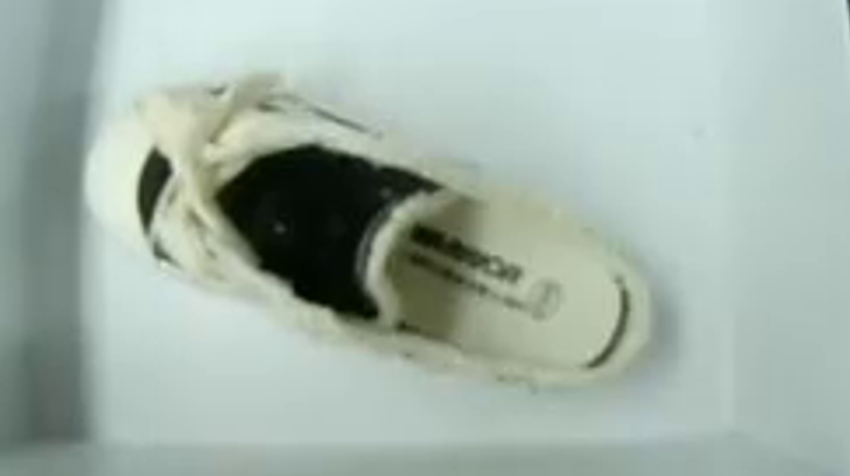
Measure the width of the shoe from the image. In m, please.
roughly 0.077 m
How far is the shoe from me, looking through this camera in m?
Looks like 0.282 m.
